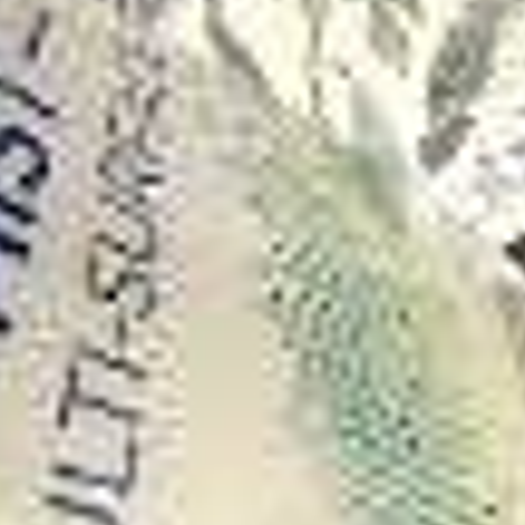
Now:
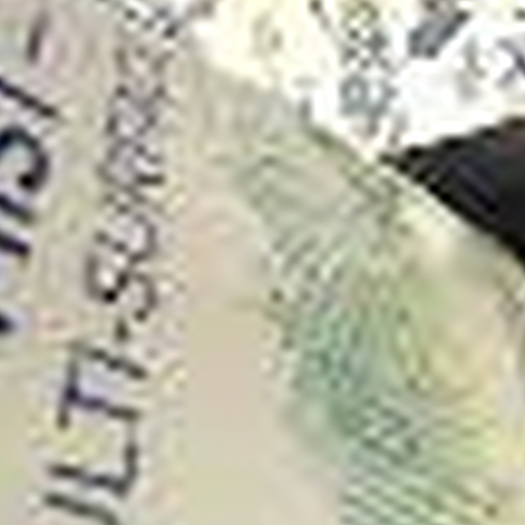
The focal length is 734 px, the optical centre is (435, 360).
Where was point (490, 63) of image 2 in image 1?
[508, 169]
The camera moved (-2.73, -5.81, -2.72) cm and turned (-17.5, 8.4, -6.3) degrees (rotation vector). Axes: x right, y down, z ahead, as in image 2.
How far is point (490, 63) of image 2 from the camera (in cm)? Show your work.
In image 1: (508, 169)
Lens distortion: too large to triangulate
Depth ≈ 36.5 cm
